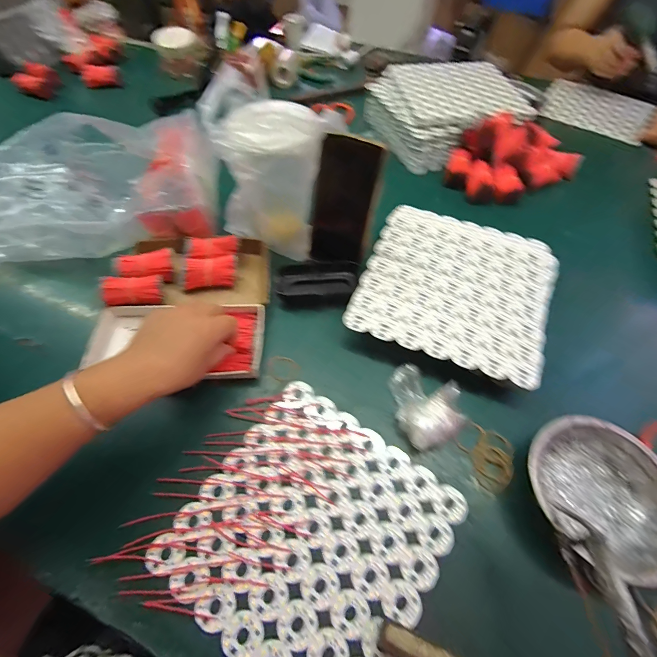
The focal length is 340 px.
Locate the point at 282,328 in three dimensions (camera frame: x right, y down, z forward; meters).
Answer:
(-0.059, 0.000, 0.436)

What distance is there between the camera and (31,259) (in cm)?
48.9

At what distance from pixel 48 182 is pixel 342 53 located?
2.265ft

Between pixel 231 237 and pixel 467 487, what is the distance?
1.359 feet

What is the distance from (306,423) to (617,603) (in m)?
0.26

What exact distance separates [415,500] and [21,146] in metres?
0.81

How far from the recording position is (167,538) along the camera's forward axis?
30.6cm

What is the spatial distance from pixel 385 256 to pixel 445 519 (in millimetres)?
305

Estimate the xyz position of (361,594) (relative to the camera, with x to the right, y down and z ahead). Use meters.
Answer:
(0.028, 0.224, 0.288)

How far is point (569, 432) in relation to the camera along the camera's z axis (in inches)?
13.28

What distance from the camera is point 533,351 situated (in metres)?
0.38

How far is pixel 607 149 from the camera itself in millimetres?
653

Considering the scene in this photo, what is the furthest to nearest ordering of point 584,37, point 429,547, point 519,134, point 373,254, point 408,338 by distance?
1. point 584,37
2. point 519,134
3. point 373,254
4. point 408,338
5. point 429,547

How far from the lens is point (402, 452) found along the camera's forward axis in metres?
0.35

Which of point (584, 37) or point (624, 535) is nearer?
point (624, 535)

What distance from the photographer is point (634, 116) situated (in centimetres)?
71.7

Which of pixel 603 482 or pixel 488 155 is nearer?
pixel 603 482

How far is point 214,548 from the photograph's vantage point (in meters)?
0.30

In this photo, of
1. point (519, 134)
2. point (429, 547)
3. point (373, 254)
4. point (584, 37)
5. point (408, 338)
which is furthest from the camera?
point (584, 37)

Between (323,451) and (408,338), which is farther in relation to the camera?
(408,338)

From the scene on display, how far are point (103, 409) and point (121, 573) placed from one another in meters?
0.14

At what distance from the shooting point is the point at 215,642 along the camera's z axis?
0.881 ft

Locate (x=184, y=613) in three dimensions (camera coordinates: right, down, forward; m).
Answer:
(-0.117, 0.232, 0.278)
